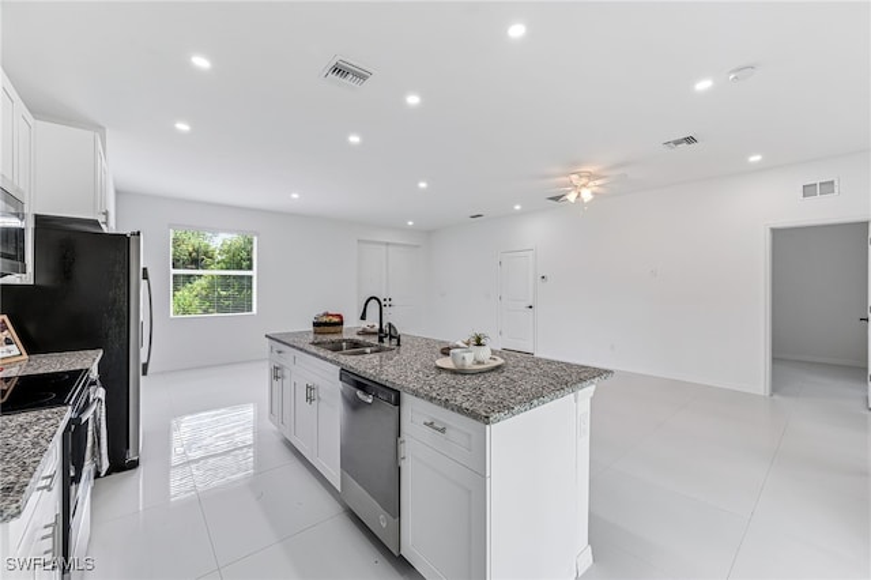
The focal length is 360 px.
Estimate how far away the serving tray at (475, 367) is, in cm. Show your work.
Edges: (435, 365), (504, 364)
Physical size ≈ 35.6 cm
Apparent size = √((504 - 435)² + (365 - 364)²) = 69 px
Depth = focal length × physical size / apparent size = 360 × 35.6 / 69 = 185.7 cm
